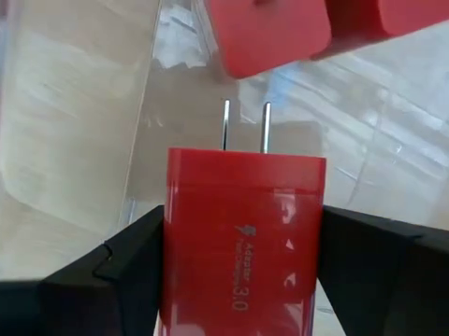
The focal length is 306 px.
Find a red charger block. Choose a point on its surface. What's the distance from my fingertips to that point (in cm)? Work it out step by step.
Where the fingertips would meet: at (241, 219), depth ≈ 10.9 cm
Red charger block: at (244, 243), depth ≈ 8.3 cm
Ahead = object depth - fingertip depth = 8.3 - 10.9 = -2.6 cm
Right of the fingertips ≈ -0.1 cm
Down from the fingertips ≈ 0.2 cm
Straight-line distance = √(ahead² + right² + down²) = √((-2.6)² + (-0.1)² + 0.2²) = 2.6 cm
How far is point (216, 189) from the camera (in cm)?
8.2
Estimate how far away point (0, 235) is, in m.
0.14
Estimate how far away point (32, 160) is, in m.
0.13
